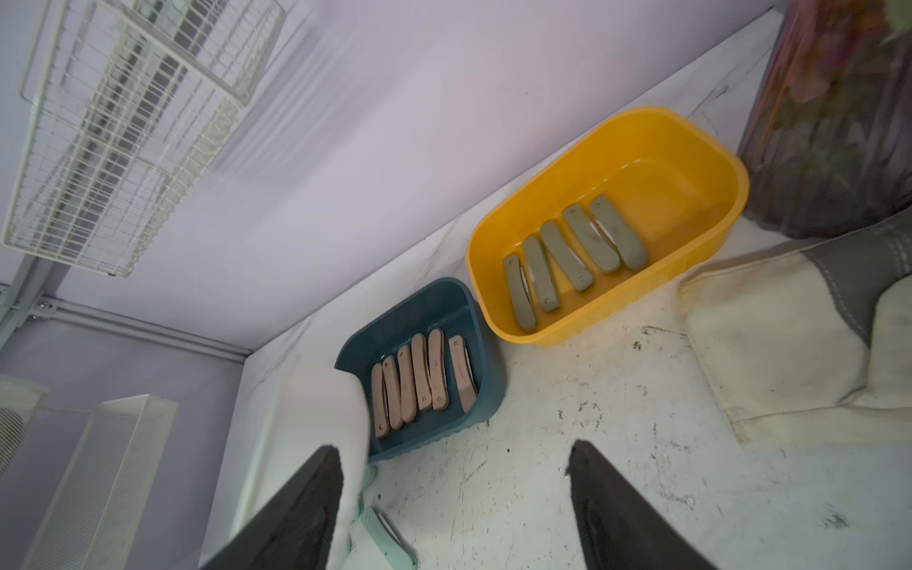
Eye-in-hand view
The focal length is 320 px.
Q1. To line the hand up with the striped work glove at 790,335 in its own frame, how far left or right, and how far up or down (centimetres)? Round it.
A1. right by 24 centimetres; down by 5 centimetres

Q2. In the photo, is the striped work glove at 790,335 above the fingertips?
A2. yes

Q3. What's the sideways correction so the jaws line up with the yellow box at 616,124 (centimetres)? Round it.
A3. right by 17 centimetres

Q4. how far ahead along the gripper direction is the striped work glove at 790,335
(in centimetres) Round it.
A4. ~13 centimetres

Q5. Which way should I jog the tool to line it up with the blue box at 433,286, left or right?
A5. left

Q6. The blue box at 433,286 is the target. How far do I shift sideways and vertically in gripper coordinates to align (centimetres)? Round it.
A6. left by 2 centimetres; down by 11 centimetres

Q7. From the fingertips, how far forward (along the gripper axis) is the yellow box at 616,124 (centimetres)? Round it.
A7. ~30 centimetres

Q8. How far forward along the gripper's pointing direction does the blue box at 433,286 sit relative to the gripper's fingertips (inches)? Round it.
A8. ~12 inches

